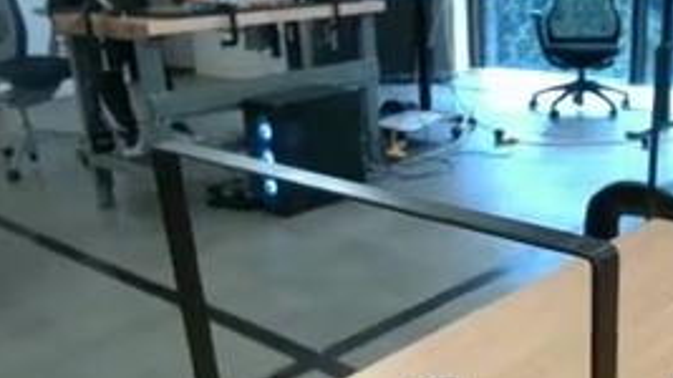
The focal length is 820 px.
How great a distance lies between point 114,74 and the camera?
12.482 feet

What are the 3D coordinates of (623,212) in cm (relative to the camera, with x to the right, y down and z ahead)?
(25.8, 2.0, 70.4)

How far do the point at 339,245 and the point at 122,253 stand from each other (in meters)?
0.84

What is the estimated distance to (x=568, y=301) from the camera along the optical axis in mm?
471

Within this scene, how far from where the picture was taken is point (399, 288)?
278.2 cm

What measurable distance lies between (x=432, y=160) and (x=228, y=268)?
1288 mm

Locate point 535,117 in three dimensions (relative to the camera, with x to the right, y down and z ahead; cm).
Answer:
(116.6, -42.1, 470.7)

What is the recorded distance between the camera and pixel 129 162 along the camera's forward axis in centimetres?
381.8

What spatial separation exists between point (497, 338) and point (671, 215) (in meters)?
0.33

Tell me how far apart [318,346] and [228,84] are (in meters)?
1.54

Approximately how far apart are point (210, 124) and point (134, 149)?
1.139 ft

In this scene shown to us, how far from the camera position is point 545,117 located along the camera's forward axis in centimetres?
468.9

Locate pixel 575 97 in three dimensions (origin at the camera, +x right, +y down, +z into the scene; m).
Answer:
(1.427, -0.552, 4.771)

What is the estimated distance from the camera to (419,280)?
9.319 feet

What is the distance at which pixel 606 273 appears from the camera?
19.2cm

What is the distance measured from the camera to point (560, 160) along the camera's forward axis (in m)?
3.82

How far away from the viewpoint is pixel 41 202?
4138 millimetres

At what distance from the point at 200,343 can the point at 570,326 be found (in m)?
0.20
